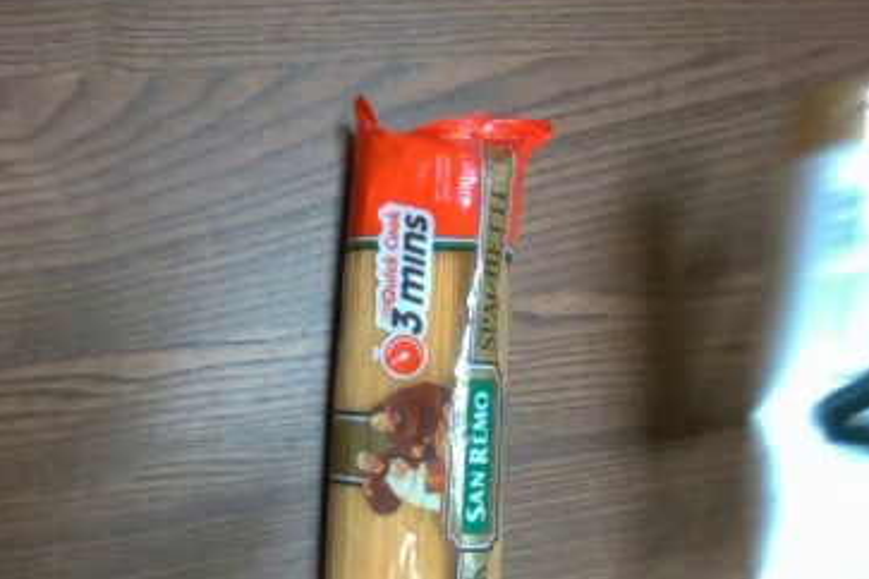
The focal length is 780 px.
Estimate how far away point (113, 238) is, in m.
0.342
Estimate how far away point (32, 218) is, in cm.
33.4
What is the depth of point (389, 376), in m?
0.338
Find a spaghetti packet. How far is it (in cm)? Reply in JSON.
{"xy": [417, 424], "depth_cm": 33.6}
